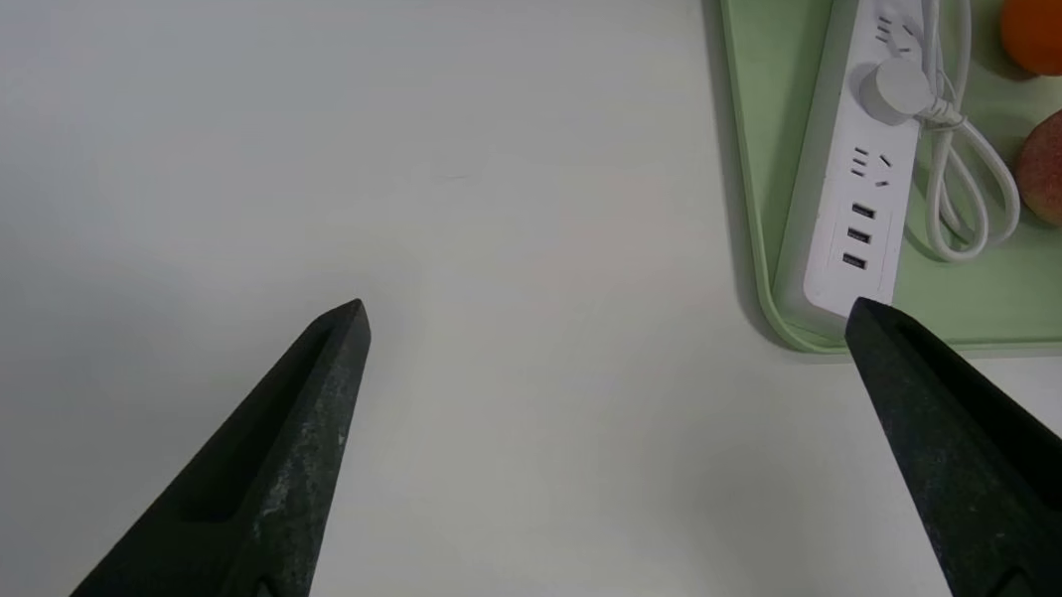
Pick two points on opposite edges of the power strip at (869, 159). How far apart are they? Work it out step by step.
Real size ~ 5.7 cm
Endpoints: (803, 146), (913, 168)
Size in the image = sqrt((913 - 803)**2 + (168 - 146)**2) = 112 px
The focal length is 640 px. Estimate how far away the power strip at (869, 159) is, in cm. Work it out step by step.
Distance from the camera = focal length * real size / size in the image = 640 * 5.7 / 112 = 32.6 cm
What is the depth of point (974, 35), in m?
0.41
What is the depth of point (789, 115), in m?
0.36
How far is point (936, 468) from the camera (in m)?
0.10
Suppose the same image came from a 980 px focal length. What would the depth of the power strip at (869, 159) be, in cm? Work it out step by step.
Distance from the camera = focal length * real size / size in the image = 980 * 5.7 / 112 = 49.9 cm
